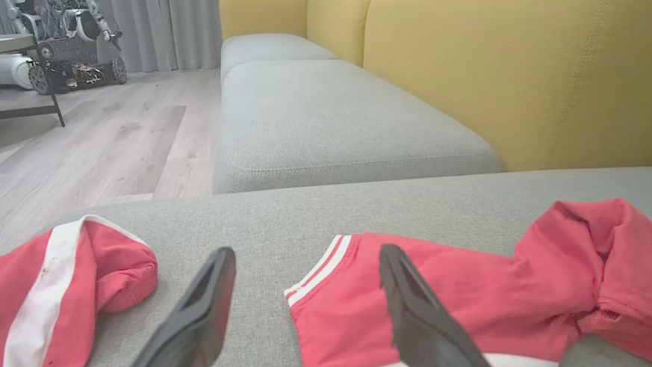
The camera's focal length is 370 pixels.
Please tell me whether the yellow backrest located at (536, 52) or point (491, 140) is farther from the camera. Reply in plain English.
The farther one is point (491, 140).

What's the z-distance of point (637, 44) from the camera (inches)? Reply in plain English.
I'd estimate 24.7 in.

Along the viewing direction, how far away is point (130, 180) (inches)? Reply in plain English.
Close to 53.1 in.

how far away is point (533, 205) from the camera in this shot
Measure in inches. Reply in plain English.
Close to 17.1 in.

